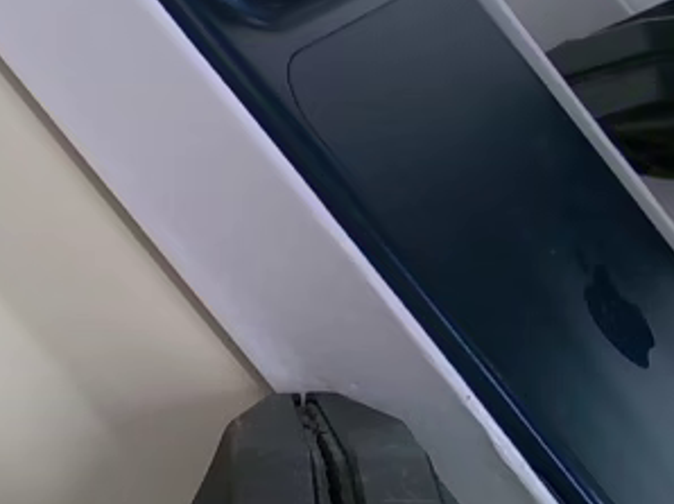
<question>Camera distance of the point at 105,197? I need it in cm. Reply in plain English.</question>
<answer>In camera coordinates, the point at 105,197 has a depth of 10.8 centimeters.</answer>
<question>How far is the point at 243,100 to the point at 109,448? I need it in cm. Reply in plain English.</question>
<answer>The point at 109,448 lies at a distance from the point at 243,100 of about 3.9 centimeters.</answer>
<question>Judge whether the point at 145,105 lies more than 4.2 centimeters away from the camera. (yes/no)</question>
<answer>Yes.</answer>
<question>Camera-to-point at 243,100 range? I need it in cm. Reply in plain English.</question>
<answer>The camera sees the point at 243,100 at a depth of 9.3 centimeters.</answer>
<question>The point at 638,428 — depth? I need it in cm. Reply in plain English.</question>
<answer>From the lens, the point at 638,428 is about 10.9 centimeters away.</answer>
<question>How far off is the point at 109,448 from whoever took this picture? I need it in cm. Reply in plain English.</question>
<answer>The estimated depth of the point at 109,448 from the camera is 9.1 centimeters.</answer>
